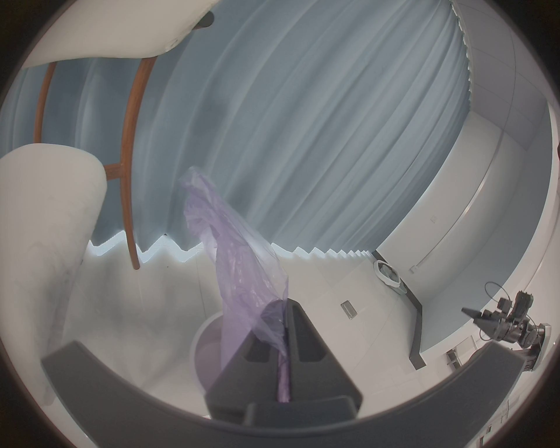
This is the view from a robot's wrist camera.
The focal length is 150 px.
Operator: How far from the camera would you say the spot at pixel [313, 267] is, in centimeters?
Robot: From the lens, the spot at pixel [313, 267] is about 107.0 centimeters away.
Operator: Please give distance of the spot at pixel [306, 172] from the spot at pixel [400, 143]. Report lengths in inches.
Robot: The 3D distance between the spot at pixel [306, 172] and the spot at pixel [400, 143] comes to 27.0 inches.
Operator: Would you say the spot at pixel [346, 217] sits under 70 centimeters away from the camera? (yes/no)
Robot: no
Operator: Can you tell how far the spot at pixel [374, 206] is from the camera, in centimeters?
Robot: The range from the camera to the spot at pixel [374, 206] is 110.5 centimeters.
